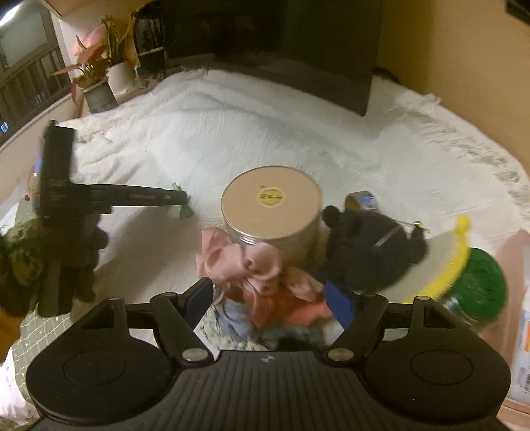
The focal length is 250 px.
If the dark screen is the reference, is the tan lid closer to the camera or farther away?
[A] closer
[B] farther
-> [A]
In the frame, is the black plush to the right or to the left of the tan lid?
[A] left
[B] right
-> [B]
How does the black plush compare with the dark screen in distance from the camera? Select farther or closer.
[A] closer
[B] farther
-> [A]
Which horizontal direction in the frame leads the dark screen to the black plush?
[A] left
[B] right
-> [B]
With the pink bow as the fixed target, is the dark screen moved down or up in the image?
[A] down
[B] up
-> [A]
Which way along the image's horizontal axis does the pink bow need to go to meet the black plush? Select left or right.
[A] left
[B] right
-> [B]
